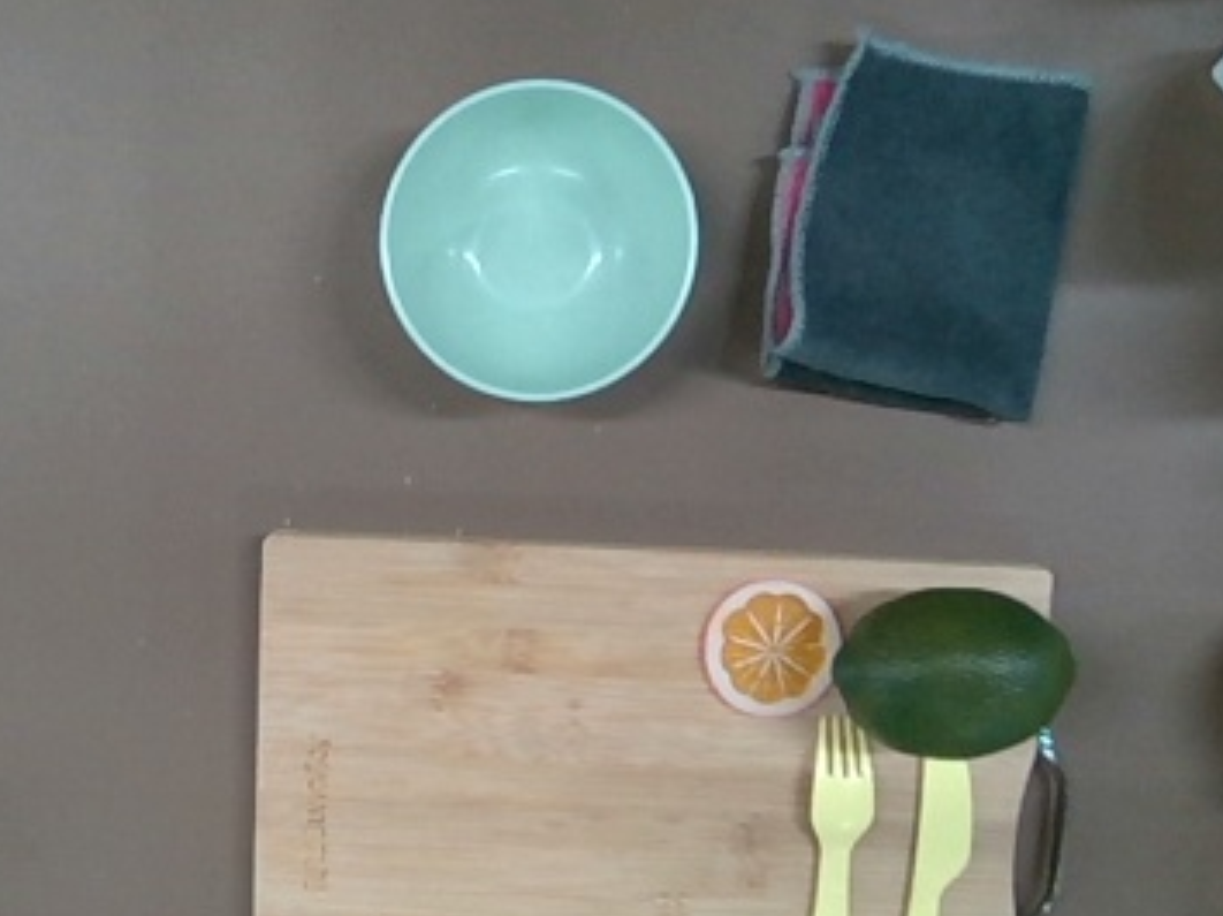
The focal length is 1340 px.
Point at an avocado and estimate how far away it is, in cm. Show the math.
Position in the image: (955, 668)
Endpoints: (834, 674), (1076, 674)
Span in the image = 1076 - 834 = 242 px
Physical span ~ 8.8 cm
Depth = focal length * physical span / span in the image = 1340 * 8.8 / 242 = 48.7 cm
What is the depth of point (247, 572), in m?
0.580
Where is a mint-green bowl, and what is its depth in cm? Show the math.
Position in the image: (537, 240)
Endpoints: (378, 241), (699, 241)
Span in the image = 699 - 378 = 321 px
Physical span ~ 12.5 cm
Depth = focal length * physical span / span in the image = 1340 * 12.5 / 321 = 52.2 cm
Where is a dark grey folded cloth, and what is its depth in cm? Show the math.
Position in the image: (924, 226)
Endpoints: (886, 401), (948, 61)
Span in the image = sqrt((948 - 886)**2 + (401 - 61)**2) = 346 px
Physical span ~ 14.1 cm
Depth = focal length * physical span / span in the image = 1340 * 14.1 / 346 = 54.6 cm
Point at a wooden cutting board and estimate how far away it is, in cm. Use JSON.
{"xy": [644, 810], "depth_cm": 57.1}
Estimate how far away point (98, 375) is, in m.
0.574
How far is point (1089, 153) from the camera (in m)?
0.547
